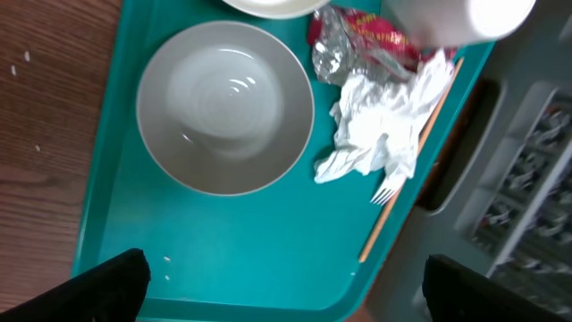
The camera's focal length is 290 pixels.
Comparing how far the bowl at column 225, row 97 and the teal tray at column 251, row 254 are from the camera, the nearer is the bowl.
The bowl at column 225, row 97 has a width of 11.8 cm.
